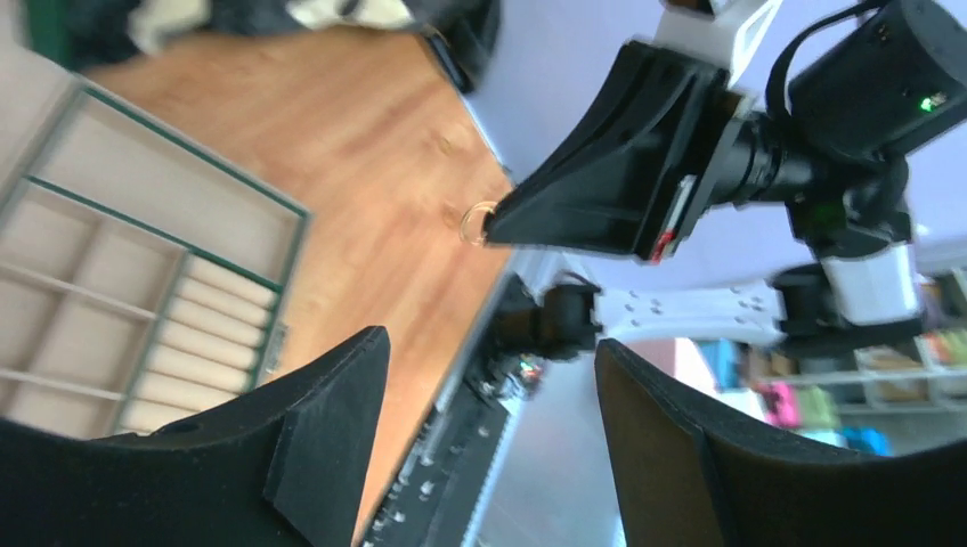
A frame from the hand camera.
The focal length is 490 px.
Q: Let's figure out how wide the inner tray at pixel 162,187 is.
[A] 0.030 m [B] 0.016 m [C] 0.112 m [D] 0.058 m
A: [D]
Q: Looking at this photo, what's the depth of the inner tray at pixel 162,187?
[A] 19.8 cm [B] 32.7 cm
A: [B]
